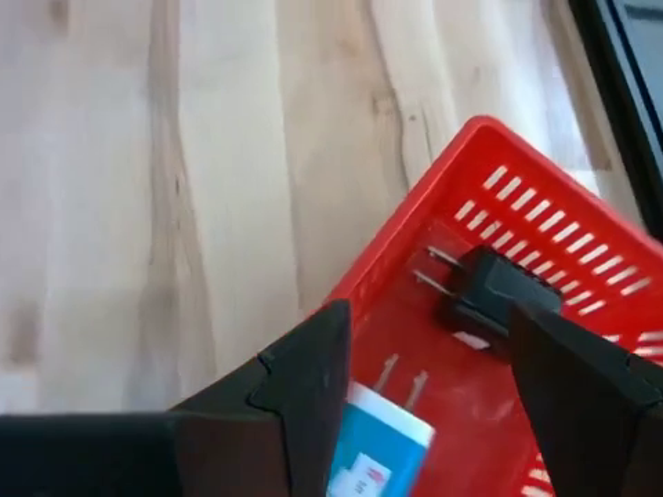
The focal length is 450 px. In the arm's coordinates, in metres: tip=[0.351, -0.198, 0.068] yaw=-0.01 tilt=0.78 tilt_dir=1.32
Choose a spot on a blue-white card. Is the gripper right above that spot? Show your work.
Blue-white card: pixel (377, 442)
Spot straight below the gripper: (372, 368)
Offset right in the image ≈ -0.004 m
Offset up in the image ≈ -0.027 m
Image right, in the arm's axes = (cos(yaw), sin(yaw)) = (cos(-0.01), sin(-0.01)) = (1.000, -0.010)
Image up, in the arm's axes = (-sin(yaw), cos(yaw)) = (0.010, 1.000)
Move = offset right · image right + offset up · image up = -0.004 · (1.000, -0.010) + (-0.027) · (0.010, 1.000) = (-0.004, -0.027) m
Goal = tip + move = (0.351, -0.198) + (-0.004, -0.027) = (0.347, -0.225) m
Distance to move = √((-0.004)² + (-0.027)²) = 0.027 m
Lined up (within 0.02 m)? 0.027 ≥ 0.02, so no
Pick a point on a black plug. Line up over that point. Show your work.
Black plug: pixel (488, 282)
Spot straight below the gripper: (372, 368)
Offset right in the image ≈ 0.043 m
Offset up in the image ≈ 0.033 m
Image right, in the arm's axes = (cos(yaw), sin(yaw)) = (cos(-0.01), sin(-0.01)) = (1.000, -0.010)
Image up, in the arm's axes = (-sin(yaw), cos(yaw)) = (0.010, 1.000)
Move = offset right · image right + offset up · image up = 0.043 · (1.000, -0.010) + 0.033 · (0.010, 1.000) = (0.043, 0.033) m
Goal = tip + move = (0.351, -0.198) + (0.043, 0.033) = (0.394, -0.165) m
Distance to move = √(0.043² + 0.033²) = 0.054 m
Lined up to begin with (within 0.02 m)? 0.054 ≥ 0.02, so no
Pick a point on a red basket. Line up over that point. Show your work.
Red basket: pixel (550, 262)
Spot straight below the gripper: (372, 368)
Offset right in the image ≈ 0.071 m
Offset up in the image ≈ 0.044 m
Image right, in the arm's axes = (cos(yaw), sin(yaw)) = (cos(-0.01), sin(-0.01)) = (1.000, -0.010)
Image up, in the arm's axes = (-sin(yaw), cos(yaw)) = (0.010, 1.000)
Move = offset right · image right + offset up · image up = 0.071 · (1.000, -0.010) + 0.044 · (0.010, 1.000) = (0.071, 0.043) m
Goal = tip + move = (0.351, -0.198) + (0.071, 0.043) = (0.422, -0.155) m
Distance to move = √(0.071² + 0.043²) = 0.083 m
Lined up to begin with (within 0.02 m)? 0.083 ≥ 0.02, so no
